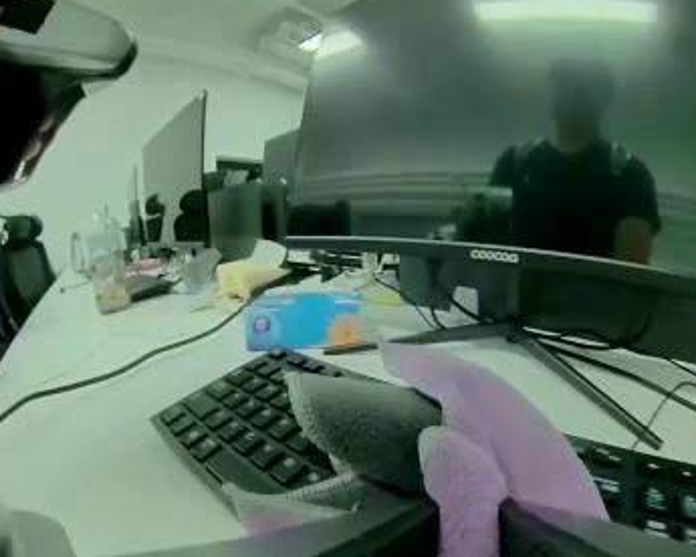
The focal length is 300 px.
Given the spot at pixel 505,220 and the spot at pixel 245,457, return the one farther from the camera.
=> the spot at pixel 505,220
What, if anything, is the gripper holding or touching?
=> Soft grey and pink fabric
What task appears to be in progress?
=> Possibly wiping or tidying the desk with a cloth
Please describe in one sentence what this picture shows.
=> A gripper holds soft grey and pink fabric over a cluttered white office desk with a keyboard, a blue box, cables and a large monitor whose dark screen reflects a person.
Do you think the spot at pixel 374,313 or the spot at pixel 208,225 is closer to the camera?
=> the spot at pixel 374,313
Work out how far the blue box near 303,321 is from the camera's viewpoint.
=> 0.381 m
